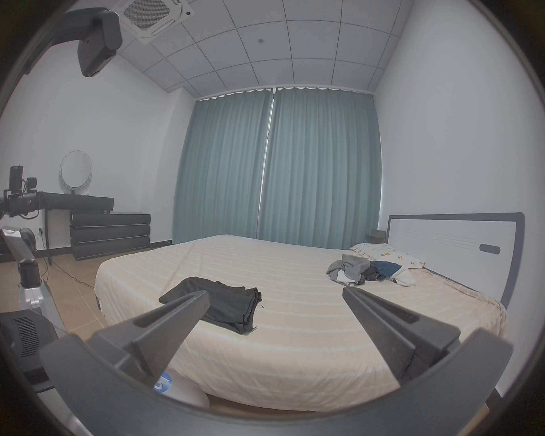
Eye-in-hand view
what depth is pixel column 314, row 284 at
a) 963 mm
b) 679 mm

b

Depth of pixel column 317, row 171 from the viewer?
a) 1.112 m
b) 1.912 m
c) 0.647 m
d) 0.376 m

b

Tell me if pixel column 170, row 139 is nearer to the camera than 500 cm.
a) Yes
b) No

a

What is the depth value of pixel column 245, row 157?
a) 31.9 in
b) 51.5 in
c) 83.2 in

c

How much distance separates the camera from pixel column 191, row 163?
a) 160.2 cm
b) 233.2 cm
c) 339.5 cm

b

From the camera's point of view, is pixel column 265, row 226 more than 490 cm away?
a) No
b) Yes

a

